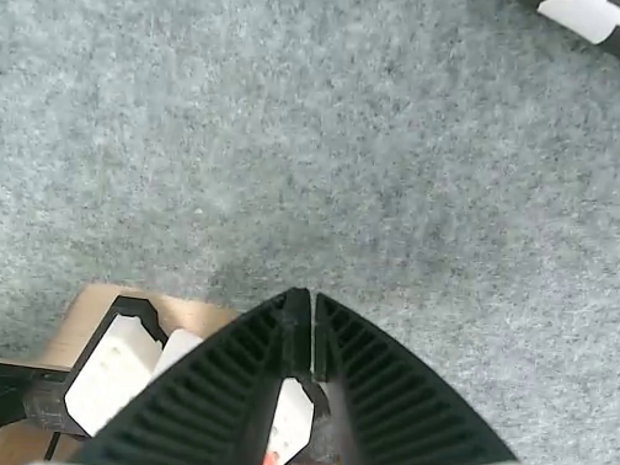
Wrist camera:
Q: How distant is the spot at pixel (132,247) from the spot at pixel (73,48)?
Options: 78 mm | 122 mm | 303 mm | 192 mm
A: 78 mm
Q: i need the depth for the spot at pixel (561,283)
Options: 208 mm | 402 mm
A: 208 mm
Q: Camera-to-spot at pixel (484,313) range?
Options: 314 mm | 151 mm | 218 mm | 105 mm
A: 218 mm
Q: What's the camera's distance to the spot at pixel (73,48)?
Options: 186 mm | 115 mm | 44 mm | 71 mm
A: 186 mm
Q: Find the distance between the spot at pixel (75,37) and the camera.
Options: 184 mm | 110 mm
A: 184 mm
